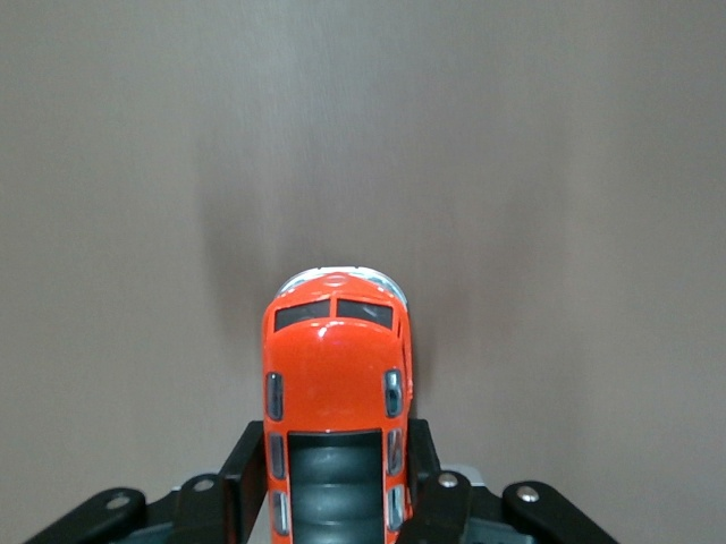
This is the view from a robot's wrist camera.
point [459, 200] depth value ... 16.9 centimetres
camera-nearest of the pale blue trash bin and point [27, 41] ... not visible
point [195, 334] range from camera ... 17.2 centimetres
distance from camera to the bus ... 12.4 centimetres
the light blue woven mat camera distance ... can't see any light blue woven mat
